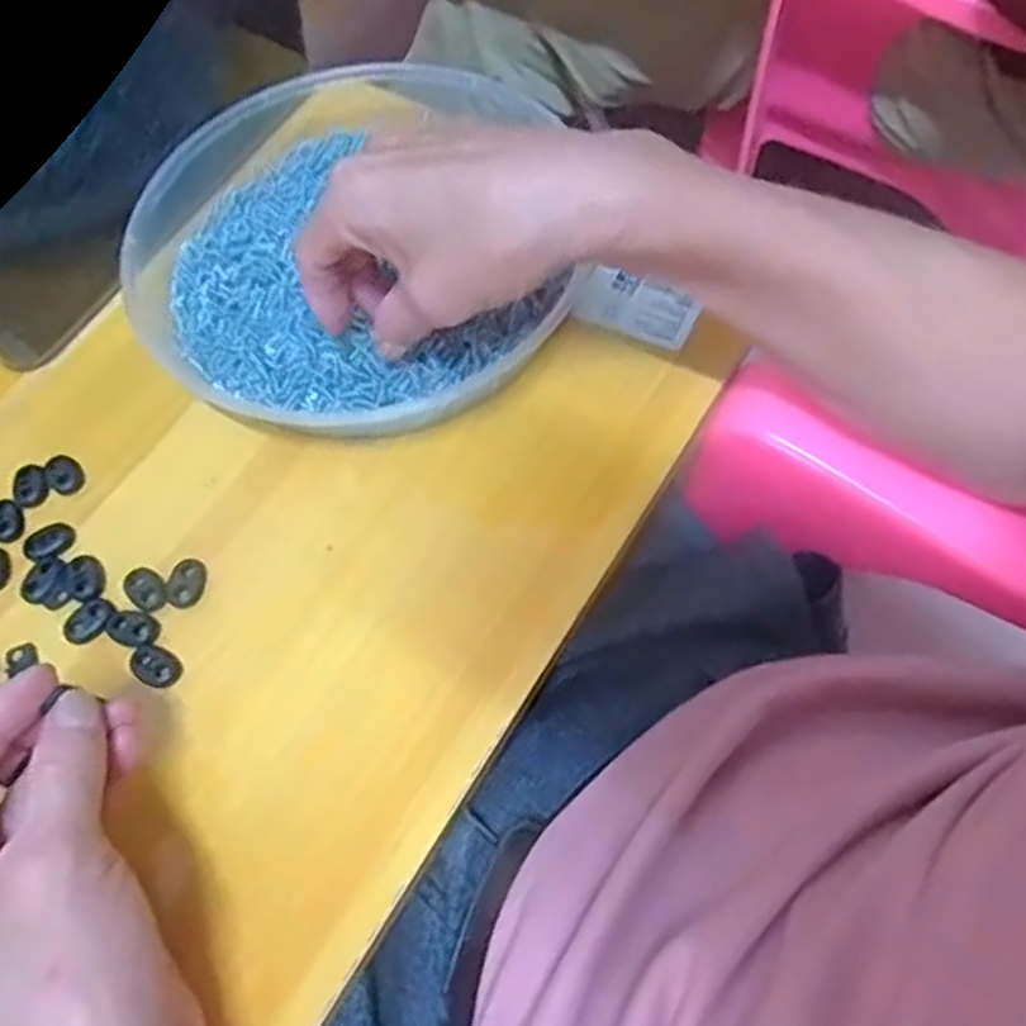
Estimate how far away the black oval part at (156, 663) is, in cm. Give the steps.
Edges: (129, 666), (182, 666)
True size ≈ 2.3 cm
Size in the image = 182 - 129 = 53 px
Focal length ≈ 890 px
Distance from the camera = focal length × true size / size in the image = 890 × 2.3 / 53 = 38.6 cm
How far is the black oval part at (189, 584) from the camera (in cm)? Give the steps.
Edges: (186, 558), (186, 608)
True size ≈ 2.2 cm
Size in the image = 608 - 558 = 50 px
Distance from the camera = focal length × true size / size in the image = 890 × 2.2 / 50 = 39.2 cm
